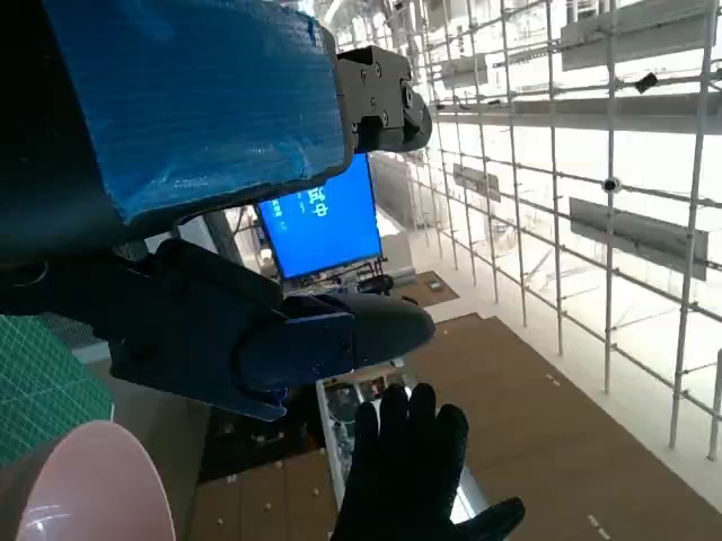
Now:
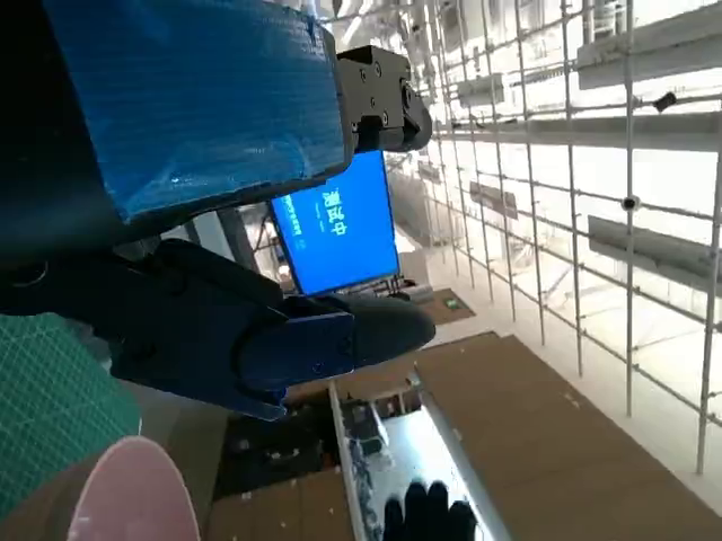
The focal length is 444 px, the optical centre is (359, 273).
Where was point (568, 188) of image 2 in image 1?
[550, 170]
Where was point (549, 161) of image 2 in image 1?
[532, 143]
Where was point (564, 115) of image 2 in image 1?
[547, 96]
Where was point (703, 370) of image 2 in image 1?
[678, 348]
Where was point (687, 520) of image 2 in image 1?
[659, 491]
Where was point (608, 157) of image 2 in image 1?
[590, 139]
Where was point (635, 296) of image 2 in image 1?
[615, 278]
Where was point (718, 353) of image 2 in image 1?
[692, 332]
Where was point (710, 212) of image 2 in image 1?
[687, 193]
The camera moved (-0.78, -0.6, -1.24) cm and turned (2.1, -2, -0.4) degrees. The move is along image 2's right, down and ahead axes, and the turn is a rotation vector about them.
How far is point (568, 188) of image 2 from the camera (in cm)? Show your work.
Match in image 1: (550, 170)
Lens distortion: small
With the camera's turn undone = (550, 170) rotated by (-2.1, 2, 0.4) degrees = (568, 187)
Shift in y = 187 − 188 = -1 px, too small to triangulate
Depth ≈ 332.2 cm
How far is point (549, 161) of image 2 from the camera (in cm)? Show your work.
Match in image 1: (532, 143)
Lens distortion: small
With the camera's turn undone = (532, 143) rotated by (-2.1, 2, 0.4) degrees = (549, 160)
Shift in y = 160 − 161 = -1 px, too small to triangulate
Depth ≈ 346.7 cm
